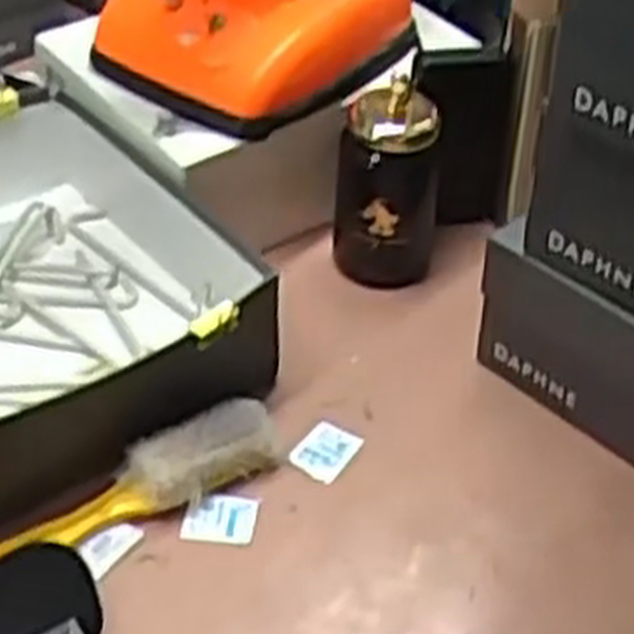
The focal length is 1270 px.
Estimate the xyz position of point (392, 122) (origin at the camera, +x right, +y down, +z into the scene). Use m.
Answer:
(0.054, -0.138, 0.909)

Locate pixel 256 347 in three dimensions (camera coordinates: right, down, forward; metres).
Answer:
(-0.040, 0.020, 0.839)

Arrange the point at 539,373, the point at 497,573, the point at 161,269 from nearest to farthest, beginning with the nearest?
the point at 497,573, the point at 539,373, the point at 161,269

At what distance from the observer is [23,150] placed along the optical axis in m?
0.99

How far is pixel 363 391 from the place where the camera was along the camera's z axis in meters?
0.89

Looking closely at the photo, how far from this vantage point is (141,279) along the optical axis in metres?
0.98

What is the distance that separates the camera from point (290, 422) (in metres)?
0.86

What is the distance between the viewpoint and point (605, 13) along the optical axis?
0.67 meters

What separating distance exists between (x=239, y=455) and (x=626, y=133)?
315 mm

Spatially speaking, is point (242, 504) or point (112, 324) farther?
point (112, 324)

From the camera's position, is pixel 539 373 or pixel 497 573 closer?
pixel 497 573

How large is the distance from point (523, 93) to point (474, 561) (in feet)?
1.25

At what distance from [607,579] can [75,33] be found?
582 mm

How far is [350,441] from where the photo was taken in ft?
2.83

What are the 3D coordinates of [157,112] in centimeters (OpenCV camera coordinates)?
(-11.7, -15.0, 94.1)

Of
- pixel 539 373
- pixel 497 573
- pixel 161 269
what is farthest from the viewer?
pixel 161 269

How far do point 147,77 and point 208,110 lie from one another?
64 millimetres

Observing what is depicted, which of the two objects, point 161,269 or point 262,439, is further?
point 161,269

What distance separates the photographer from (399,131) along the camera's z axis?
91.2 cm

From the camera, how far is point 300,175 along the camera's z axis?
3.205ft

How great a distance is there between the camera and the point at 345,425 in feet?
2.88

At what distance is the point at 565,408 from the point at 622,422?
0.05 m

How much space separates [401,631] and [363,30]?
0.50 metres
